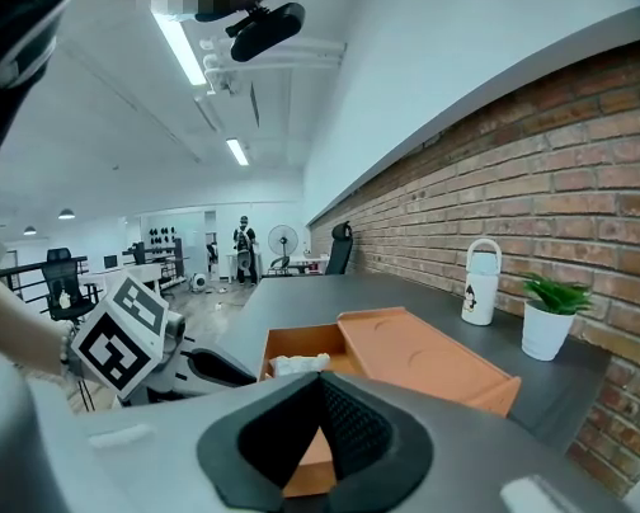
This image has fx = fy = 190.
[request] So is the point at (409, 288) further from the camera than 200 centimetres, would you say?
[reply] No
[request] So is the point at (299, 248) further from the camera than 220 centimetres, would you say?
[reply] Yes
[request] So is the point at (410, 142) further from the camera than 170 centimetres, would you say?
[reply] No
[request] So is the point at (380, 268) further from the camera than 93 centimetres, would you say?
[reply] Yes
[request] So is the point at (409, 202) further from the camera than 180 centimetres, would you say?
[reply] No
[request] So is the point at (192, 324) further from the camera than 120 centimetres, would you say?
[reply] Yes
